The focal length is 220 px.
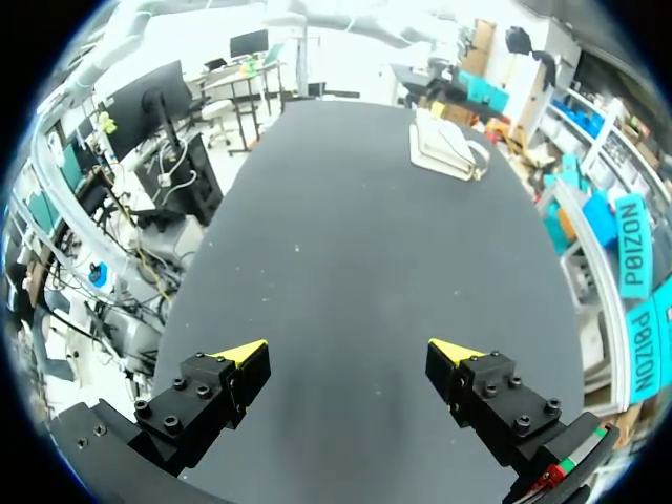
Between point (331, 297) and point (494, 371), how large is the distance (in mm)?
208

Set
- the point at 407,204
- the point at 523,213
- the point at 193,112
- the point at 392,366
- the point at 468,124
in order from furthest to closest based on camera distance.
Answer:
1. the point at 468,124
2. the point at 193,112
3. the point at 523,213
4. the point at 407,204
5. the point at 392,366

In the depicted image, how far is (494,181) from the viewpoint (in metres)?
0.43

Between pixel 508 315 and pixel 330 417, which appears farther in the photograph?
pixel 508 315

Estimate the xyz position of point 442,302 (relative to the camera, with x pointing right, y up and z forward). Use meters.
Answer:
(0.120, -0.053, 0.262)

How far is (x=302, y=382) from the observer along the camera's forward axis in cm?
20.3

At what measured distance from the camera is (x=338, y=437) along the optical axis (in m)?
0.17

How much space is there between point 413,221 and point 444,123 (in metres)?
0.35

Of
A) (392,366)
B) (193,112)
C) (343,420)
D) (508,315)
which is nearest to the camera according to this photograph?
(343,420)

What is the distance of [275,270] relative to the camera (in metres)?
0.27

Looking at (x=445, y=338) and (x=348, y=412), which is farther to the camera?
(x=445, y=338)

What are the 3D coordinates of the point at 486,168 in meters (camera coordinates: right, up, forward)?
(0.361, 0.242, 0.461)

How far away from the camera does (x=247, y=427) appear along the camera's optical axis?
16.8 centimetres

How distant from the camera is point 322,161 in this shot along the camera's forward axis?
0.40m

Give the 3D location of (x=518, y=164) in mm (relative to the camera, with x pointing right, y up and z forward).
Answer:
(2129, 1215, 1981)

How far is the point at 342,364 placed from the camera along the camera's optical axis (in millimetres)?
217

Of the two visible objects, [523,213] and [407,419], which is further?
[523,213]

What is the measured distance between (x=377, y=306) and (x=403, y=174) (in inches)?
10.53

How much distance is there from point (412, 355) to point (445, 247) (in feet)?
0.55

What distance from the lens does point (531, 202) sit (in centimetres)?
42.0

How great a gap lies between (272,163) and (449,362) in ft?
1.42

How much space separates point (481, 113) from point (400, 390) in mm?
1580

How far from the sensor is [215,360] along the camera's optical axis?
0.07m
